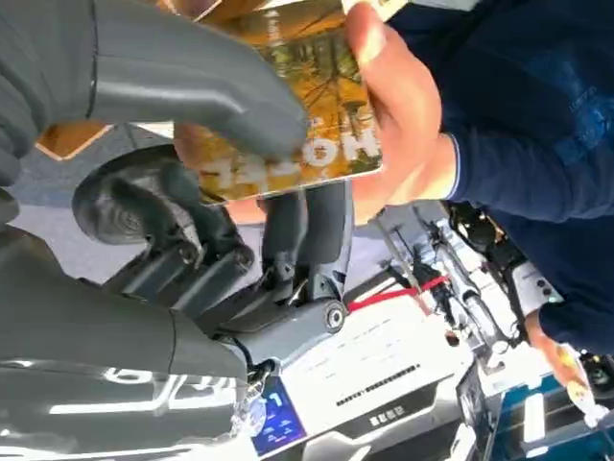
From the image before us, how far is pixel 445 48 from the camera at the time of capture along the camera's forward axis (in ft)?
2.415

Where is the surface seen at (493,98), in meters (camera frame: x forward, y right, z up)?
(0.651, 0.291, 0.206)

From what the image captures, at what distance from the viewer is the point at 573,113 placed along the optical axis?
586mm

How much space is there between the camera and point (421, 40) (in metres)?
0.770

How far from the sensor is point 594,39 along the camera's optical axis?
596 mm

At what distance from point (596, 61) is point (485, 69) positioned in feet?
0.478

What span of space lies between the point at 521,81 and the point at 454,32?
0.175 meters

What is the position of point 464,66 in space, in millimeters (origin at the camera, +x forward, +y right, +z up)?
(693, 261, 272)

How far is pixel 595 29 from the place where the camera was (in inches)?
23.72

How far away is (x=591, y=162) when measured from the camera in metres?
0.584

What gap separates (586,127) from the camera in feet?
1.909

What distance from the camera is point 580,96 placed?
0.585m
